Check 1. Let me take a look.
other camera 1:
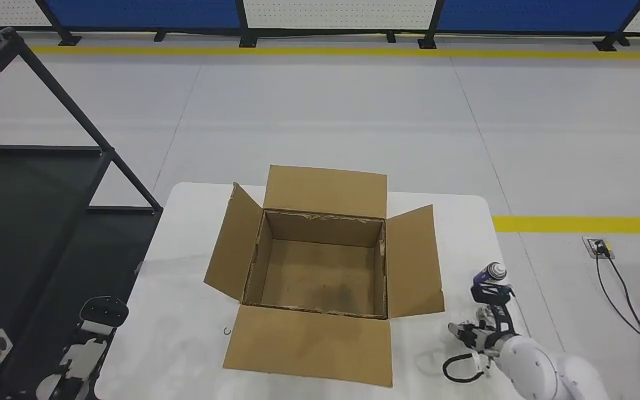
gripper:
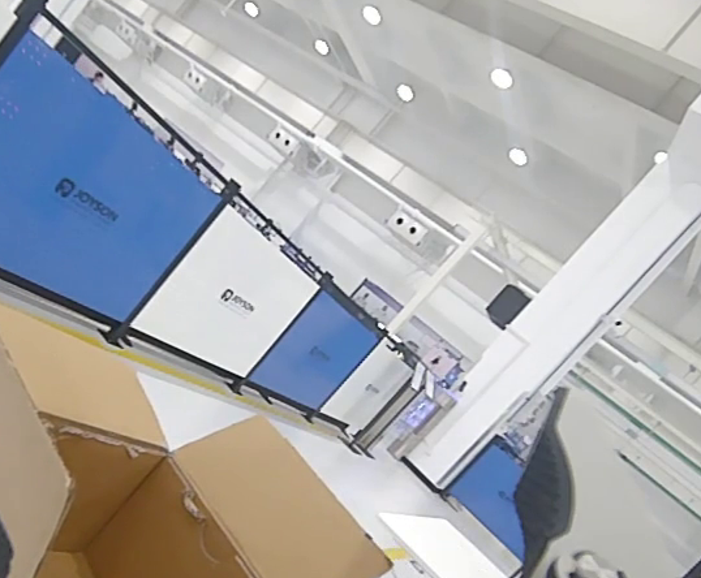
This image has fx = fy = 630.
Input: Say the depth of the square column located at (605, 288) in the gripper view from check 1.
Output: approx. 27.9 feet
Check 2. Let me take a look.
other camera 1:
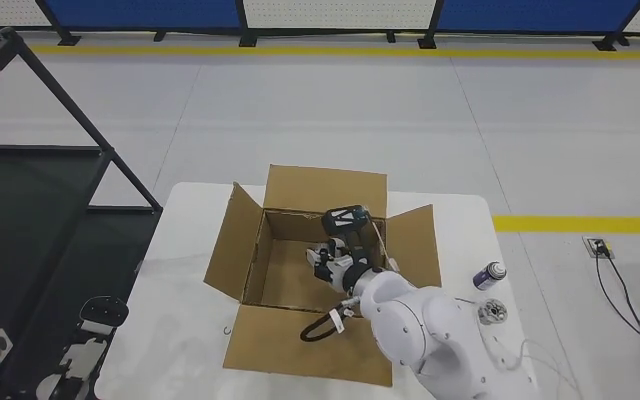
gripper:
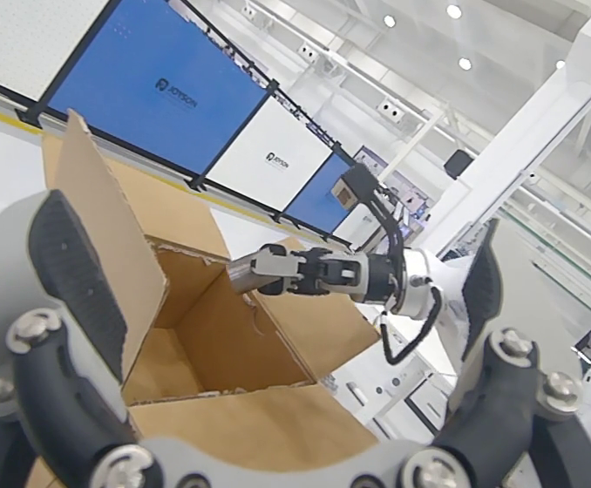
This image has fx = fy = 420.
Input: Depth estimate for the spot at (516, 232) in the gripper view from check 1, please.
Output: approx. 31.8 feet
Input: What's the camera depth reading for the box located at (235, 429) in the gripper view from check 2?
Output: approx. 1.2 feet
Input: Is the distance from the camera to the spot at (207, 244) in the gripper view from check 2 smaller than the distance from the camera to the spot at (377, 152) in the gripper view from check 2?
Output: yes
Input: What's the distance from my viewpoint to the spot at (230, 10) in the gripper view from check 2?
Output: approx. 26.9 feet
